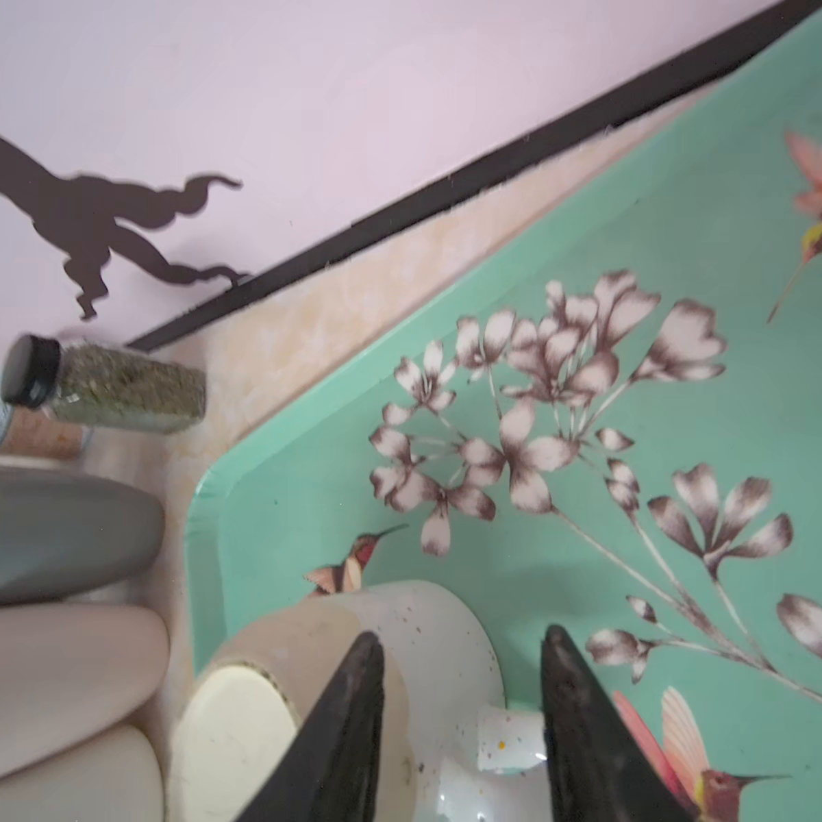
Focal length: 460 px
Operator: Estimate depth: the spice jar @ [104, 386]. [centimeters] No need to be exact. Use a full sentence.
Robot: The spice jar @ [104, 386] has a depth from the camera of 29 centimeters.
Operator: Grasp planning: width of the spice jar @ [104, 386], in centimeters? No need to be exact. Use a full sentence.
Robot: The span of the spice jar @ [104, 386] from edge to edge is 5 centimeters.
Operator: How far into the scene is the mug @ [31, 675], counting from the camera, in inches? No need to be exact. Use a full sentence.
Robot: The mug @ [31, 675] has a depth from the camera of 10 inches.
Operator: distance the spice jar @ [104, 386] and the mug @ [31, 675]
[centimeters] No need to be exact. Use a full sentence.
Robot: Between the spice jar @ [104, 386] and the mug @ [31, 675], the distance is 15 centimeters.
